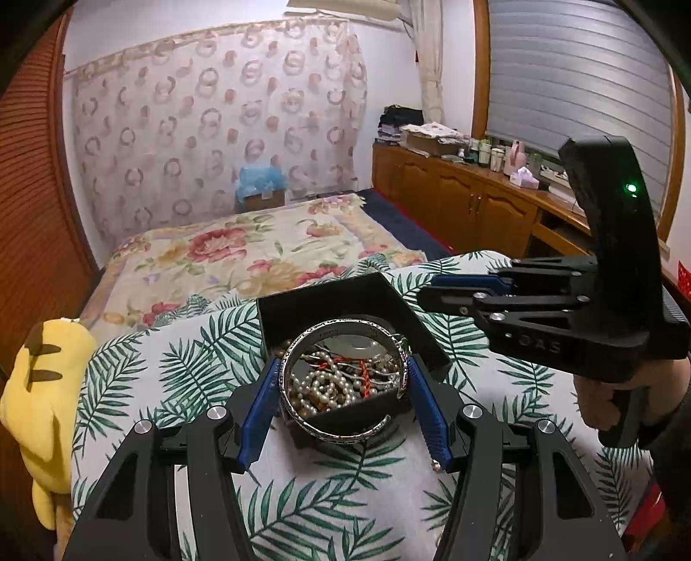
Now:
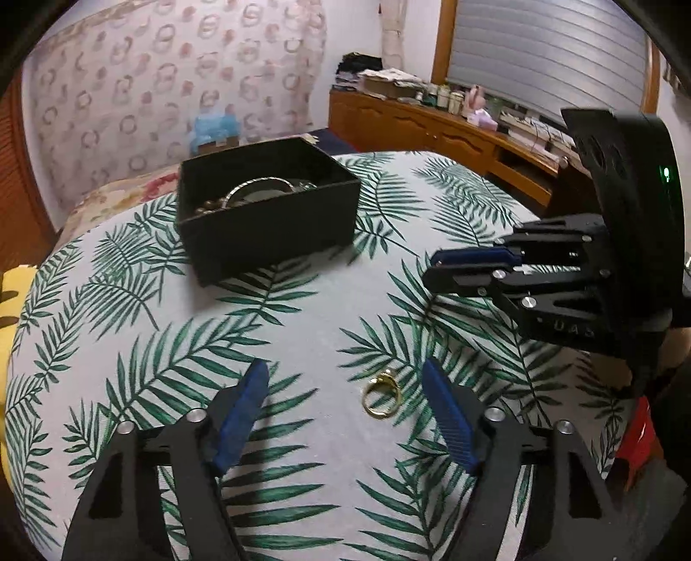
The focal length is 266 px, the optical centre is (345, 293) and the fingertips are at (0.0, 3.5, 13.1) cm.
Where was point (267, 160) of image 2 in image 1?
[340, 294]
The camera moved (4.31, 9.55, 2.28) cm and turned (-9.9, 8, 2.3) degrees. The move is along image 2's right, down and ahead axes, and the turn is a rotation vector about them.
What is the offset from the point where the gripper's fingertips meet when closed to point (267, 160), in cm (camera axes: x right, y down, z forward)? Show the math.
In image 1: (340, 294)
Lens distortion: too large to triangulate
Depth ≈ 23.9 cm
Right of the camera ≈ -8.0 cm
Down from the camera ≈ -13.6 cm
From the fingertips = (right, down, depth) - fingertips = (-8.0, -13.6, 23.9) - (0.0, 3.5, 13.1) = (-8.0, -17.1, 10.8) cm
Between the fingers? no
